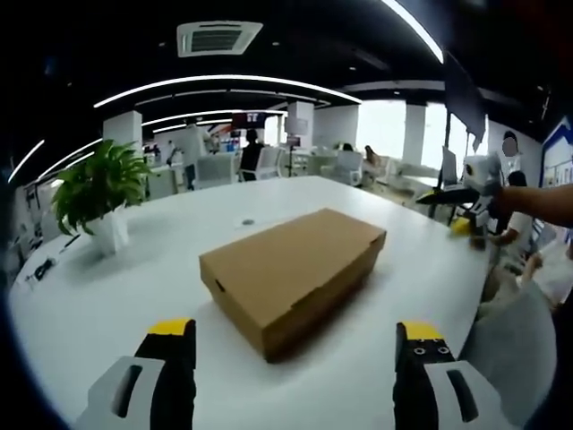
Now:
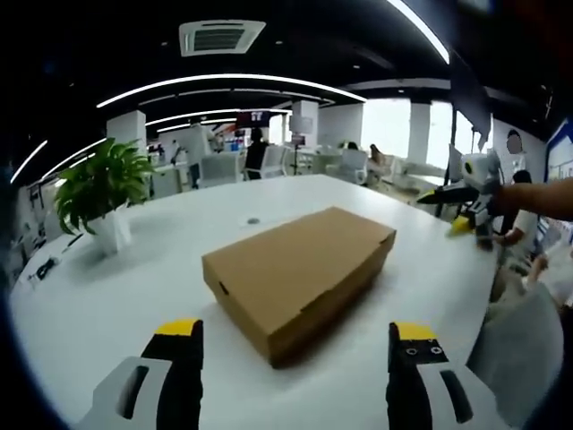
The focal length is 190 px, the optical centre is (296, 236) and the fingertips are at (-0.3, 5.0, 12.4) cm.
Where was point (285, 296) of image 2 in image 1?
[277, 292]
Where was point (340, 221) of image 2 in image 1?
[333, 222]
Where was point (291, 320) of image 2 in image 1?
[283, 315]
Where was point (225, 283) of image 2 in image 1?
[221, 281]
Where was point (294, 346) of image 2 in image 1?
[286, 341]
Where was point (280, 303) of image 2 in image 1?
[273, 300]
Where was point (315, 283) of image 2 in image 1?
[306, 281]
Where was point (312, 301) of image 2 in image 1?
[302, 297]
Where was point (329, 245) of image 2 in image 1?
[321, 244]
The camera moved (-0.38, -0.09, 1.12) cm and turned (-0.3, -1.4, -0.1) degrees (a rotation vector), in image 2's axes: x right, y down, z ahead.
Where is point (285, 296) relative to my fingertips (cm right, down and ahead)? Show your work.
Match in image 1: (277, 292)
Lens distortion: small
Corrected for the turn = (277, 292) rotated by (0.3, 1.4, 0.1) degrees = (282, 291)
Shift in y = 291 − 296 = -5 px, too small to triangulate
Depth by eye ≈ 18.6 cm
Right of the camera ≈ -1.2 cm
Down from the camera ≈ 6.0 cm
From the fingertips = (right, down, depth) − fingertips = (-1.2, 6.0, 18.6) − (-0.3, 5.0, 12.4) = (-0.9, 1.0, 6.2) cm
If I closed now, would that point be between the fingertips? no
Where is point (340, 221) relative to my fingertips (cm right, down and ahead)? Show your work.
Match in image 1: (333, 222)
Lens distortion: small
Corrected for the turn = (333, 222) rotated by (0.3, 1.4, 0.1) degrees = (338, 221)
Shift in x = 338 − 340 = -2 px, too small to triangulate
Depth by eye ≈ 34.8 cm
Right of the camera = (x − centre x) × depth ÷ focal length = (340 − 296) × 34.8 ÷ 190 = 8.1 cm
Down from the camera = (y − centre y) × depth ÷ focal length = (221 − 236) × 34.8 ÷ 190 = -2.7 cm
From the fingertips = (right, down, depth) − fingertips = (8.1, -2.7, 34.8) − (-0.3, 5.0, 12.4) = (8.4, -7.7, 22.4) cm
If I closed now, would that point be between the fingertips? no
